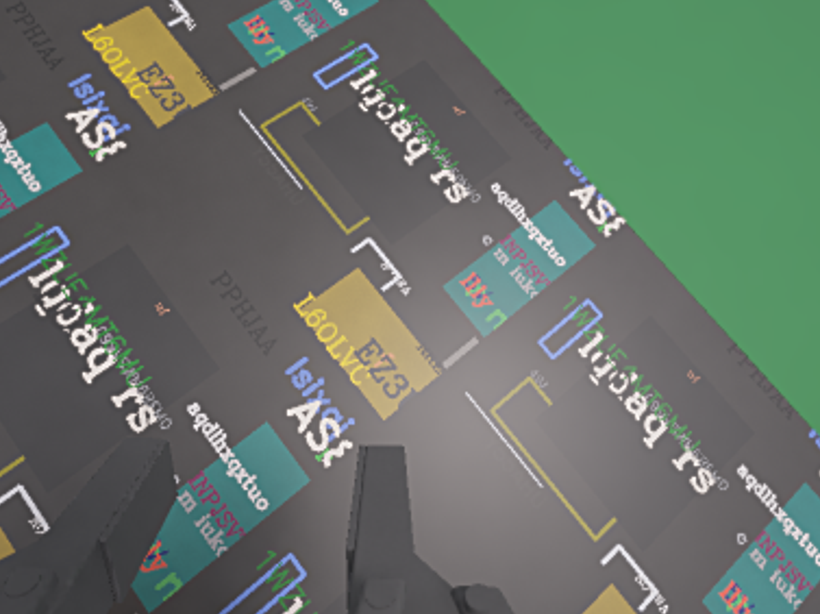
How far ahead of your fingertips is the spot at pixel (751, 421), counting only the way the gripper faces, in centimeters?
14.0 cm

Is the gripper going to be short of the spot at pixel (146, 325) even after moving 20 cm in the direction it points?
nope

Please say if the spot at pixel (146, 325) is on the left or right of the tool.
left

